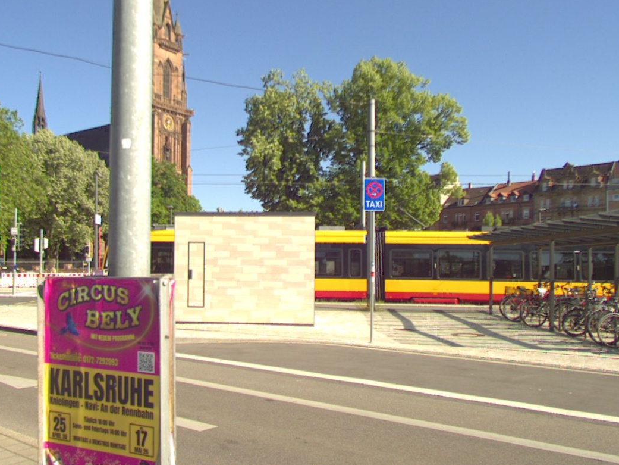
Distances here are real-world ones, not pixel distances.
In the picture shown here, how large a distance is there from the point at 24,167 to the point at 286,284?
48761mm

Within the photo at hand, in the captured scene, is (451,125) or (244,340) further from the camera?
(451,125)

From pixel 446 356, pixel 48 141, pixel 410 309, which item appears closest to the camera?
pixel 446 356

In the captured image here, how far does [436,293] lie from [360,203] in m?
28.1

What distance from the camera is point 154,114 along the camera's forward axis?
2633mm

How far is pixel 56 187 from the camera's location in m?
64.0

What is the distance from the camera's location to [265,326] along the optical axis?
15.1m

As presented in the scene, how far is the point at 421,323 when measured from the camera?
680 inches

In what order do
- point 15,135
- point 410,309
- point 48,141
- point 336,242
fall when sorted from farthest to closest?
point 48,141
point 15,135
point 336,242
point 410,309

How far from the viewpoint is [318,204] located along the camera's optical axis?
5182cm

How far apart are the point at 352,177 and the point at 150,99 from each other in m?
51.4

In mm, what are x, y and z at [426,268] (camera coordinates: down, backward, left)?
(1669, -29409, -5534)

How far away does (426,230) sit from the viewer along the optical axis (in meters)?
28.4

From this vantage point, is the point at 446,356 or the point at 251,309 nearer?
the point at 446,356

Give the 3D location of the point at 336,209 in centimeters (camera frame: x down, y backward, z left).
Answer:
(-191, -5294, -231)

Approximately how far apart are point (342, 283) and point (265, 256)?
11889 mm

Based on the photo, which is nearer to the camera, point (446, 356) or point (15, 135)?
point (446, 356)

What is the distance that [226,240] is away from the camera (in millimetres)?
15255

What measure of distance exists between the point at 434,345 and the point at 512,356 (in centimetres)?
192

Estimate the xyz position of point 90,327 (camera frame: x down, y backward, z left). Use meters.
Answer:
(2.41, -14.84, 5.72)

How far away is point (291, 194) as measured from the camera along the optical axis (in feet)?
195

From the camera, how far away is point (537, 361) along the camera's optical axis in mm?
10224

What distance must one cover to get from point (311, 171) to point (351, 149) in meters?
3.93
